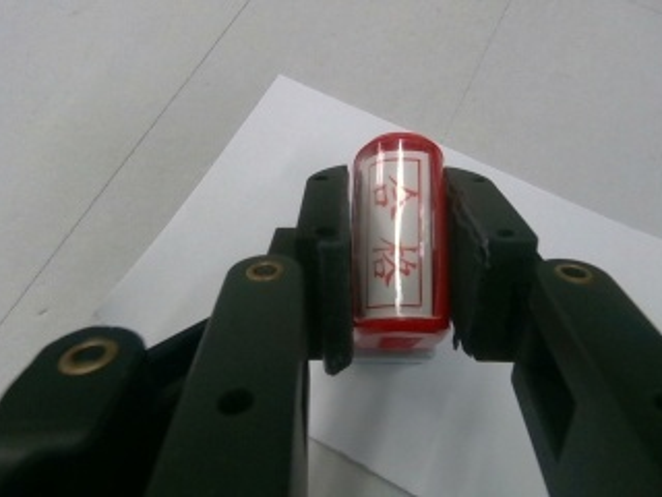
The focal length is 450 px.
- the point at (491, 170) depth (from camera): 15 cm
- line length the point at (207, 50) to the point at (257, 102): 3 cm
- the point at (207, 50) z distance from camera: 17 cm
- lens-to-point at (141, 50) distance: 17 cm
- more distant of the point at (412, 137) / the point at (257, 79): the point at (257, 79)
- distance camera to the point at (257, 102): 16 cm
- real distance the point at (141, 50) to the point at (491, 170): 13 cm
